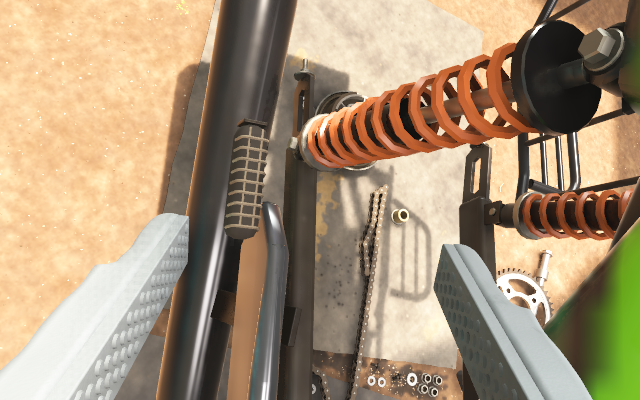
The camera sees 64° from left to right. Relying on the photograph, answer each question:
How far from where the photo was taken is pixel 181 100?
2.808ft

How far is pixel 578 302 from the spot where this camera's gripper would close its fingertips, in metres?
0.109

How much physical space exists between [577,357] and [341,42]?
0.907 m

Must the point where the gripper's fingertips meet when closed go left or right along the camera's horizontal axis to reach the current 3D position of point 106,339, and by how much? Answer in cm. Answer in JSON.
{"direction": "left", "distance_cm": 4.0}

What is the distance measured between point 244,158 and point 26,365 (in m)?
0.292

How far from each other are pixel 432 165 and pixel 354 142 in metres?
0.677

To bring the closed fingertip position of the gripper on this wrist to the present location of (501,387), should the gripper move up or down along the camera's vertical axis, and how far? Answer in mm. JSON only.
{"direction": "down", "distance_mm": 22}

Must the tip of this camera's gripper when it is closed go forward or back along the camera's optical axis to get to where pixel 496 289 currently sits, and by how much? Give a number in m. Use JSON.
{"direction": "back", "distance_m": 0.028}

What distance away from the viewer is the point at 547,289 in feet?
3.708

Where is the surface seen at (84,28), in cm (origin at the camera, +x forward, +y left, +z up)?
(81.1, 37.2, 27.1)

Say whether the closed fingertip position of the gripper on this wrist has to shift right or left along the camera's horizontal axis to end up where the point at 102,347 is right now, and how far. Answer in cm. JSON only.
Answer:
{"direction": "left", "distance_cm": 4.0}

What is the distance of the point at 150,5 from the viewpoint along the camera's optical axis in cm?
86.7

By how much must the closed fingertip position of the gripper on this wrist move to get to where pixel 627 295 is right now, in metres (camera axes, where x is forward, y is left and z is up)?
(0.013, -0.110, -0.016)

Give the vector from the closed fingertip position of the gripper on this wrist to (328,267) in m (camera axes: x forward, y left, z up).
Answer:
(0.736, -0.017, -0.101)

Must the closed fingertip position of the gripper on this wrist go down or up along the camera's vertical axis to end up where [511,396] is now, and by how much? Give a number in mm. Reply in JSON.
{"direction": "down", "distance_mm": 22}

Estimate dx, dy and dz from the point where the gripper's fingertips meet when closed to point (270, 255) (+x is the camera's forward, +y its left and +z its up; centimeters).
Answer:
(21.4, 3.5, -2.4)

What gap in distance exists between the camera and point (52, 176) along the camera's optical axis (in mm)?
747

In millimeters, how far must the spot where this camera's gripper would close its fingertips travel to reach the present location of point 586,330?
108

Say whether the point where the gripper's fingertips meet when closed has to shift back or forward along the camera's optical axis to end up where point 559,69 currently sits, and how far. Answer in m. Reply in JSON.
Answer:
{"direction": "forward", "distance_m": 0.079}

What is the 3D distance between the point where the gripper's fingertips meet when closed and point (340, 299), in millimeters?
751
